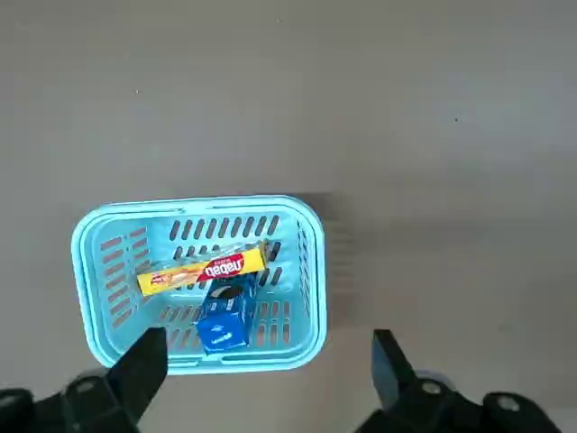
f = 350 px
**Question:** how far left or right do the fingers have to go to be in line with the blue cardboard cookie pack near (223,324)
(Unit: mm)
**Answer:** Something like 86mm to the left.

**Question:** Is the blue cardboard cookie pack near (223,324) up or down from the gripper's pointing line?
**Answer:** Go down.

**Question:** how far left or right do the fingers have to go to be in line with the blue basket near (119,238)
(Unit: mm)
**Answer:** Something like 252mm to the left.

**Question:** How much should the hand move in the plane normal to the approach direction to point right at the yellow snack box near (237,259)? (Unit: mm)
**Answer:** It's 78mm to the left and 54mm down in the gripper's frame.

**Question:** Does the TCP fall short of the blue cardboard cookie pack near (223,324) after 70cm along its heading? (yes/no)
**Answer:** no

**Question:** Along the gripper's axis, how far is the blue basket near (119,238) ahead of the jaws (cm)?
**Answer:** The blue basket near (119,238): 36cm.

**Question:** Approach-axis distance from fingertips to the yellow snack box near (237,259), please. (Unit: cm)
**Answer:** Estimated 37cm.

